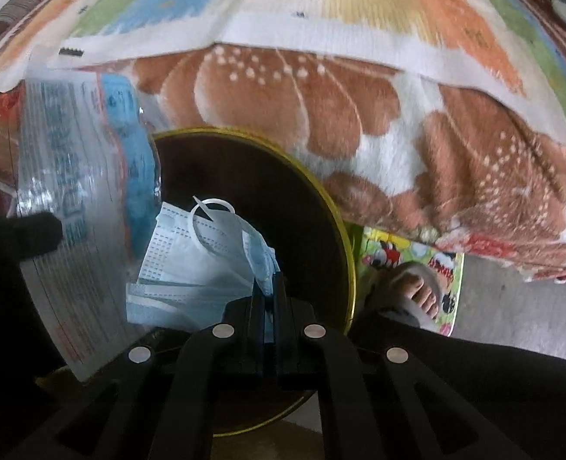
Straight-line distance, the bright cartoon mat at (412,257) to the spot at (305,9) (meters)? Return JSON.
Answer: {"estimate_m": 0.41}
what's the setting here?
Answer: It looks like an indoor spot with patterned fabric spread across the top and a grey floor below.
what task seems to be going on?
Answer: handling face masks with a gripper
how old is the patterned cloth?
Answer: can't tell from a photo
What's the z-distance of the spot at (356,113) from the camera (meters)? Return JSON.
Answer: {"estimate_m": 0.16}
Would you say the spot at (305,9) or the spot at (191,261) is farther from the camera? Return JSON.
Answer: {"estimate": "spot at (305,9)"}
